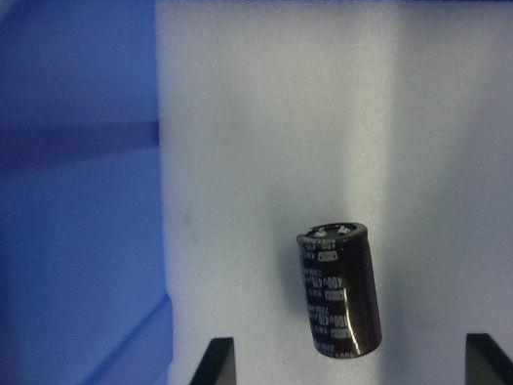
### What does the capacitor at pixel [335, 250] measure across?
The real width of the capacitor at pixel [335, 250] is roughly 3.0 centimeters.

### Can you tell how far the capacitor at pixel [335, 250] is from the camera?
From the look of it, the capacitor at pixel [335, 250] is 18.3 centimeters from the camera.

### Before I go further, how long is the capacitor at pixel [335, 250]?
From one end to the other, the capacitor at pixel [335, 250] is roughly 5.8 centimeters.

